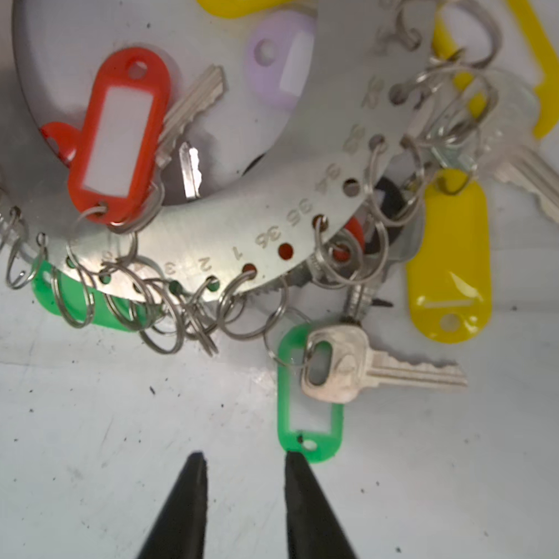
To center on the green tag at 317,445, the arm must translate right.
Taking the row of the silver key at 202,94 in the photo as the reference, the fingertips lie below it.
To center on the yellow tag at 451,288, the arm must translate right.
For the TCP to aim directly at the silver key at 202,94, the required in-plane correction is 1.0 centimetres to the left and 8.0 centimetres up.
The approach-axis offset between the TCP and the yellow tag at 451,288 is 3.4 centimetres.
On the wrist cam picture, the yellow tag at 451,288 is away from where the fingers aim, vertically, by 3.2 centimetres up.
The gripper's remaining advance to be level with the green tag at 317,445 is 2.9 centimetres.
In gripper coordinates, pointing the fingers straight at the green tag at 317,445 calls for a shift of 2.8 centimetres to the right and 2.6 centimetres down.
